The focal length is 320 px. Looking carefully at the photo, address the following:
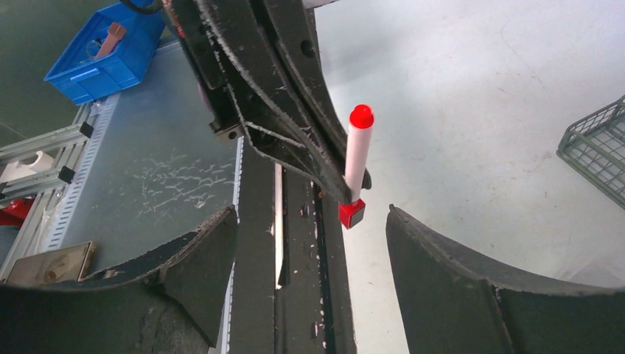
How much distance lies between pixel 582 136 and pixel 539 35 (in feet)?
0.760

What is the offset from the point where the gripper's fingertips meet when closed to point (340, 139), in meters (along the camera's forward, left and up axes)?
(0.018, -0.015, 0.037)

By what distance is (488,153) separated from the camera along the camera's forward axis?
412mm

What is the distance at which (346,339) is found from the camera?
1.141 ft

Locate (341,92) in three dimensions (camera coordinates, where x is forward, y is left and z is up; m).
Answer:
(0.552, -0.046, 0.147)

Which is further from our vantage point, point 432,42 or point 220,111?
point 432,42

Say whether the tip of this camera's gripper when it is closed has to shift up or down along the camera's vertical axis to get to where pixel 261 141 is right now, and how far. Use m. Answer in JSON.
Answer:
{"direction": "up", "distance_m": 0.040}

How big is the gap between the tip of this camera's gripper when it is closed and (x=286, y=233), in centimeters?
29.5

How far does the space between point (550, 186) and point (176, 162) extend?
564mm

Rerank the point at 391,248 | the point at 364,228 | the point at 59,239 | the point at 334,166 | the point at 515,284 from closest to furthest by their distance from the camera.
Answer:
1. the point at 515,284
2. the point at 391,248
3. the point at 334,166
4. the point at 364,228
5. the point at 59,239

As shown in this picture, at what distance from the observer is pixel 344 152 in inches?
6.60

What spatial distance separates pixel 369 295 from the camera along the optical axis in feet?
1.193

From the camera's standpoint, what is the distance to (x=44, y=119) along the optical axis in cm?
137.7

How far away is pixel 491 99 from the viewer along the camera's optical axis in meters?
0.454

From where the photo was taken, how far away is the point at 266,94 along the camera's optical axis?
158mm

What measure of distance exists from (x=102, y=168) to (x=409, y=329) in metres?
0.692

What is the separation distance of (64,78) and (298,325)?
0.755m

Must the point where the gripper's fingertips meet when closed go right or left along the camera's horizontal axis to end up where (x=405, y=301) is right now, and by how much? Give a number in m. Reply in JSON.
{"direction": "right", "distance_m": 0.035}

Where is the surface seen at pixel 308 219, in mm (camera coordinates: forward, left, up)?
(436, 9, -58)

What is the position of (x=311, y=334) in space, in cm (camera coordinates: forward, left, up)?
(35.6, 0.4, -17.7)

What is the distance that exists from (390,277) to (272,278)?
0.482 ft

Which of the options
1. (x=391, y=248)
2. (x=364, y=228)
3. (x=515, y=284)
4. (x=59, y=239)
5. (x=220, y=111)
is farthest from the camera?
(x=59, y=239)

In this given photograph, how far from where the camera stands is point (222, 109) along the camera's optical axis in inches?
7.88

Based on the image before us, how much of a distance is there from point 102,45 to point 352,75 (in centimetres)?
57.1

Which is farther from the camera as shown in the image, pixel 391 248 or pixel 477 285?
pixel 391 248

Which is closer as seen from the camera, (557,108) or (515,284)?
(515,284)

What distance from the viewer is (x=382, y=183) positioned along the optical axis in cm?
43.5
